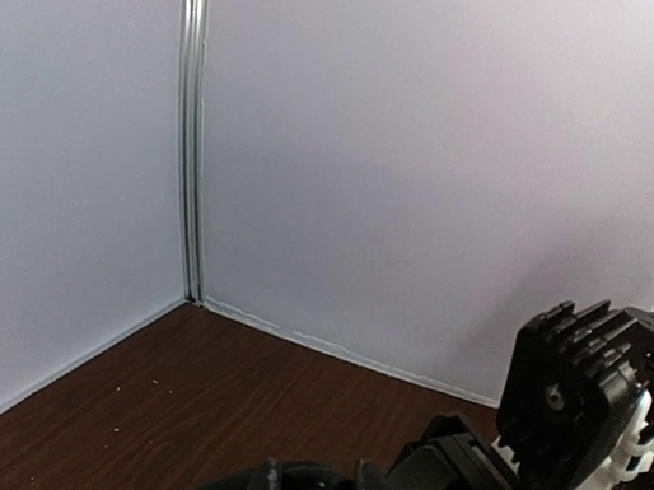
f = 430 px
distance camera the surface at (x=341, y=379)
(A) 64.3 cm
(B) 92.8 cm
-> (A) 64.3 cm
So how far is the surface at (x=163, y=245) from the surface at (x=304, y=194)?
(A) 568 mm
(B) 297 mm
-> (B) 297 mm
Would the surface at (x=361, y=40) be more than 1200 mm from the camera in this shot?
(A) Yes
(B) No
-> (B) No
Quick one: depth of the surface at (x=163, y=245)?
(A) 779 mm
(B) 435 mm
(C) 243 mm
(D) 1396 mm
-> (A) 779 mm
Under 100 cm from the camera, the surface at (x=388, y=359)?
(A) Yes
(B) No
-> (A) Yes
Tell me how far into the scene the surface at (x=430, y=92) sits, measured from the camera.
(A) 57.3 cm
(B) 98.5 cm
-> (A) 57.3 cm
